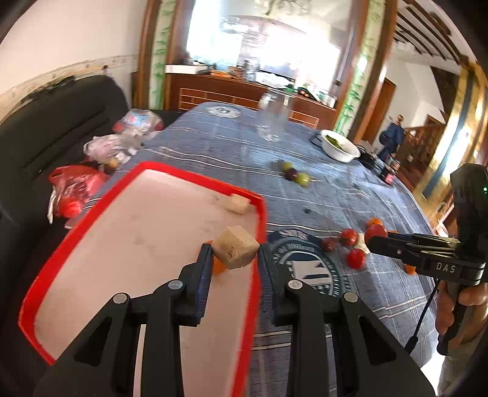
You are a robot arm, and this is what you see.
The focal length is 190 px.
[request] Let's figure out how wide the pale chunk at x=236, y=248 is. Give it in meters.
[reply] ~0.025 metres
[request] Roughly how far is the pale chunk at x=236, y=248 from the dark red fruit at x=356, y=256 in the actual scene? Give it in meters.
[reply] ~0.219 metres
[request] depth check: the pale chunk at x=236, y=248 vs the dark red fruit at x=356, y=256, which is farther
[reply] The dark red fruit
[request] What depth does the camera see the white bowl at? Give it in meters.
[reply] ~0.531 metres
